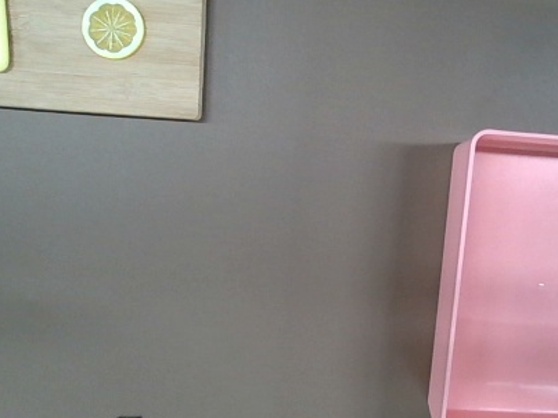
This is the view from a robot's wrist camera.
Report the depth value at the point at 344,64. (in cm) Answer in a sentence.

From where the picture was taken, the point at 344,64 is about 55.8 centimetres away.

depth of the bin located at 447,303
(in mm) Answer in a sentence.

The distance from the camera to the bin located at 447,303 is 506 millimetres.

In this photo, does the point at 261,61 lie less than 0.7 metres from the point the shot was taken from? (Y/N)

Y

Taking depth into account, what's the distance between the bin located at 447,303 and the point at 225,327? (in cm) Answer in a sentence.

The point at 225,327 lies at a distance from the bin located at 447,303 of about 24.3 centimetres.

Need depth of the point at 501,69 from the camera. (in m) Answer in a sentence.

The distance from the camera to the point at 501,69 is 0.544 metres.

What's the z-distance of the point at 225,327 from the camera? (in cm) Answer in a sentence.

In camera coordinates, the point at 225,327 has a depth of 59.4 centimetres.

